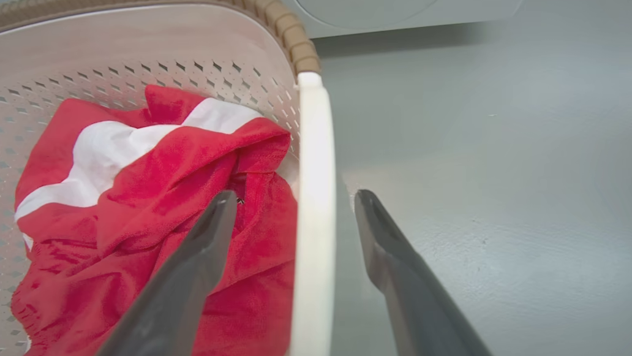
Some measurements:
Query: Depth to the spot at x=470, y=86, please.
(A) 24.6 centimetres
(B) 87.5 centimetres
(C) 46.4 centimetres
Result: A
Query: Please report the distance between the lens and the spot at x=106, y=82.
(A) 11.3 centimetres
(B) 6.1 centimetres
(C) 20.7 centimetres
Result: C
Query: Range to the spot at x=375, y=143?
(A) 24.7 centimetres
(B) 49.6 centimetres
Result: A
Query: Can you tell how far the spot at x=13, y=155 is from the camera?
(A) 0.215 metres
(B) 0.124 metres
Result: A
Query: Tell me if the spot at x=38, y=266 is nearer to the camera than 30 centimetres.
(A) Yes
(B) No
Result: A
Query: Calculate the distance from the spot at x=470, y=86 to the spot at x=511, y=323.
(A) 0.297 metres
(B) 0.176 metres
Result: B
